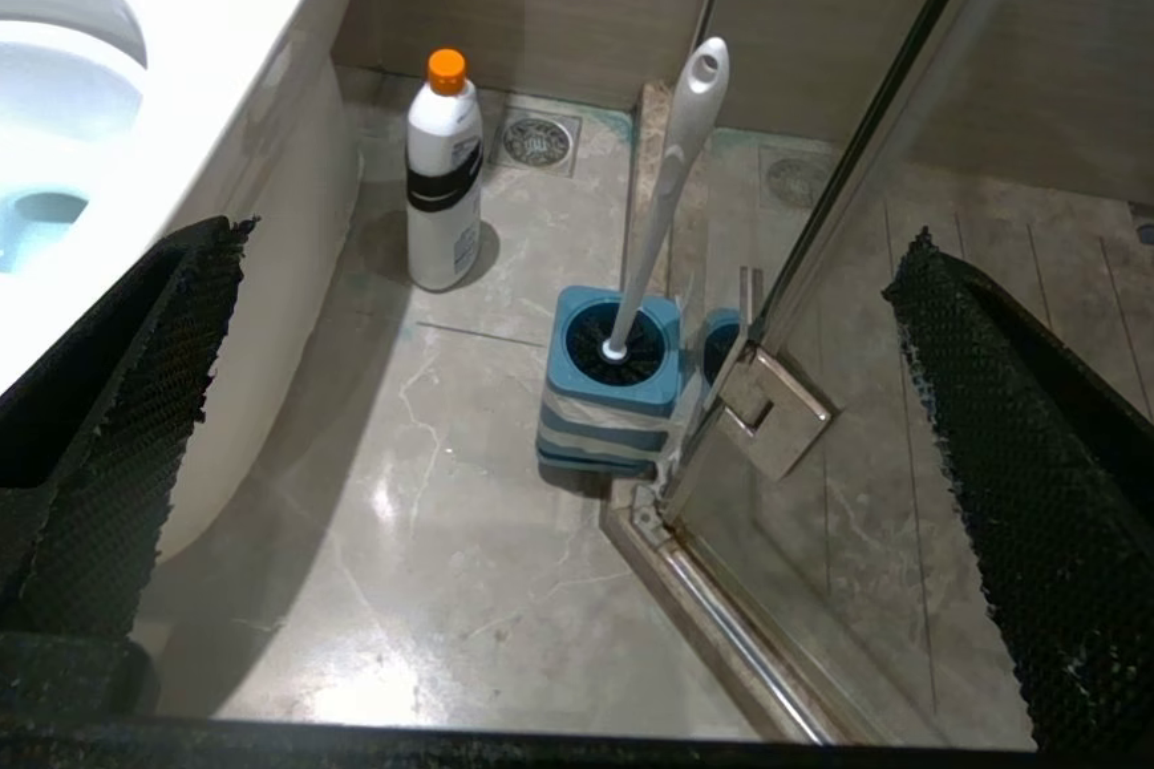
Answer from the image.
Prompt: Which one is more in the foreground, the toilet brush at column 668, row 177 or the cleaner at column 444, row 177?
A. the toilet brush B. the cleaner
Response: A

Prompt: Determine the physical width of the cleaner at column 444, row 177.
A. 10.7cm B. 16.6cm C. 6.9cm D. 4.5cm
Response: C

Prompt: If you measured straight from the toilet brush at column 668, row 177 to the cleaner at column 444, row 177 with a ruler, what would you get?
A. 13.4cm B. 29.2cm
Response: B

